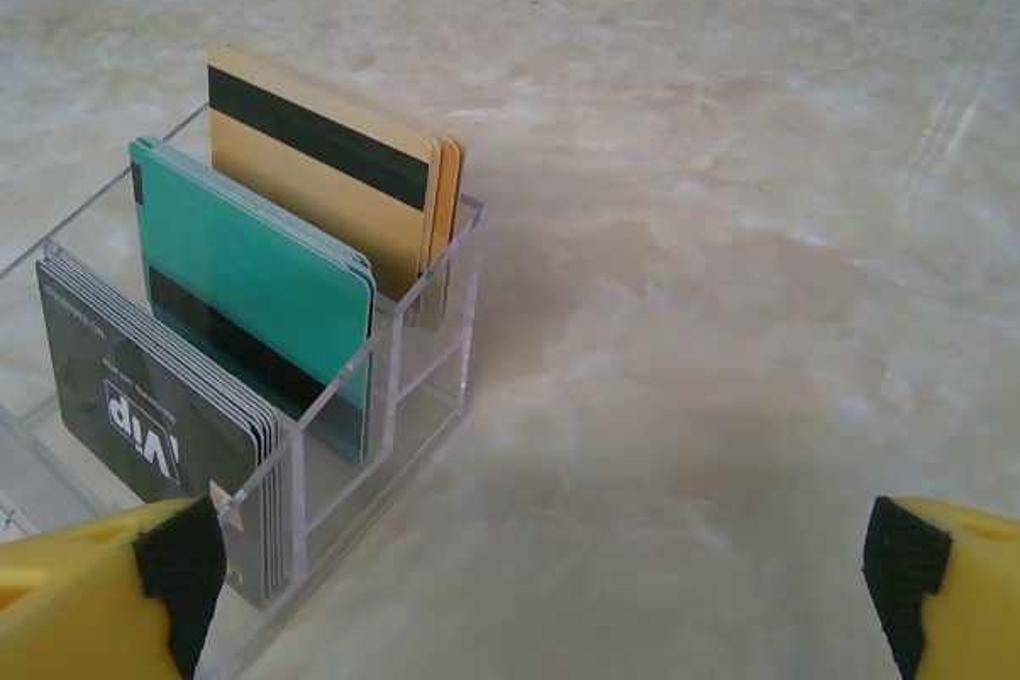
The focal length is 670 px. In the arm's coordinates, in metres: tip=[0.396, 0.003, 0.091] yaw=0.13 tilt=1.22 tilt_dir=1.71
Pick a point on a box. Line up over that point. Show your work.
Box: at (390, 375)
Spot straight below the gripper: below the picture
Gap right in the picture: about -0.037 m
Gap up in the picture: about 0.054 m
Picture right, in the arm's axes = (cos(yaw), sin(yaw)) = (cos(0.13), sin(0.13)) = (0.992, 0.130)
Picture up, in the arm's axes = (-sin(yaw), cos(yaw)) = (-0.130, 0.992)
Move = gap right * picture right + gap up * picture up = -0.037 * (0.992, 0.130) + 0.054 * (-0.130, 0.992) = (-0.044, 0.049) m
New position = tip + move = (0.396, 0.003) + (-0.044, 0.049) = (0.352, 0.052) m
Length of the move = sqrt((-0.044)^2 + 0.049^2) = 0.066 m
Lined up before moving (within 0.02 m)? 0.066 >= 0.02, so no
